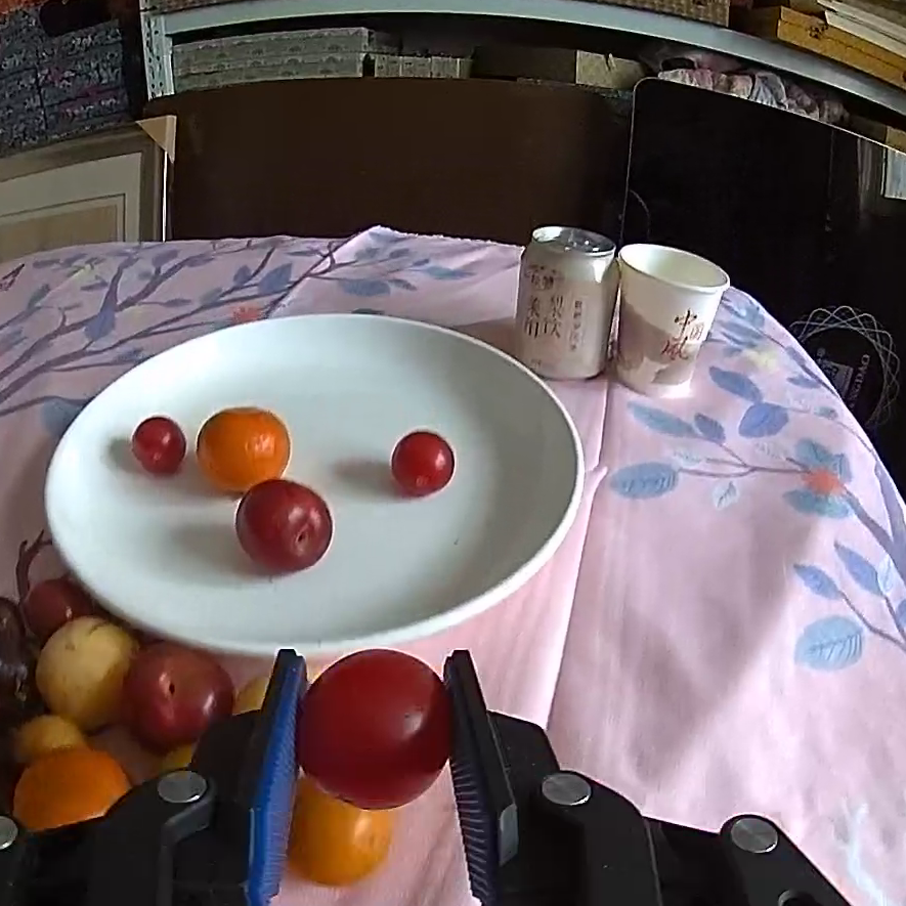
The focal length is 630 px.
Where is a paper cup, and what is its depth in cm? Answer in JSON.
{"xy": [670, 291], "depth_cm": 32.3}
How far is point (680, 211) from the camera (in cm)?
88.8
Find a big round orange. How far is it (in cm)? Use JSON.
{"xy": [244, 447], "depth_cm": 28.1}
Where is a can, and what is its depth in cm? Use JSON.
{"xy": [567, 267], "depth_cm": 34.6}
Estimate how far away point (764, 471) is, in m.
0.308
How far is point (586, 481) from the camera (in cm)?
31.5
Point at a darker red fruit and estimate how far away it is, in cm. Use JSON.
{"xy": [420, 466], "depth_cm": 28.8}
